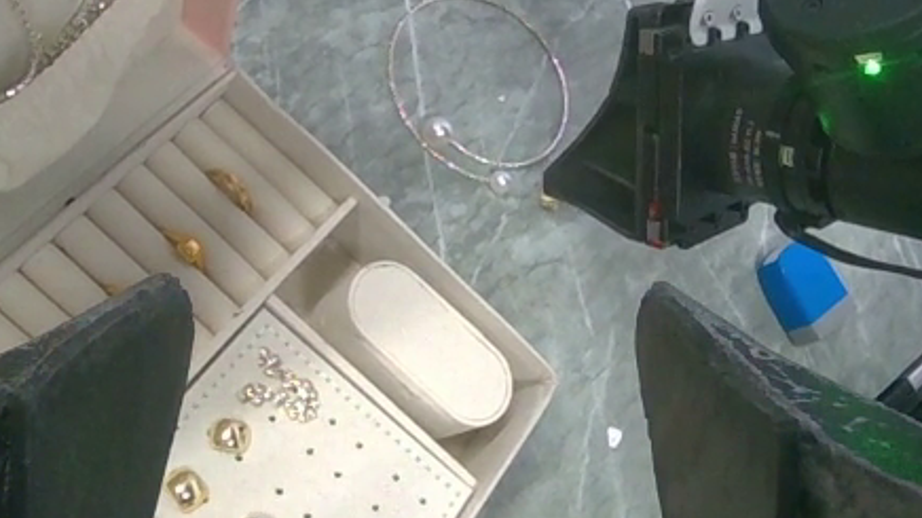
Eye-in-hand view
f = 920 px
Would the lid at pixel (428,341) need a longer hook than the blue block at pixel (802,286) to pull it in to the camera?
no
If the image's left-right axis were kept as is, which side of the lid would the blue block at pixel (802,286) be on: left or right?
right
With only the camera's flash as light, would the blue block at pixel (802,286) receive more flash light than the lid?
no
From the camera's view, which way should the blue block at pixel (802,286) not be slid if it is meant to get closer to the lid sideways: right or left?
right
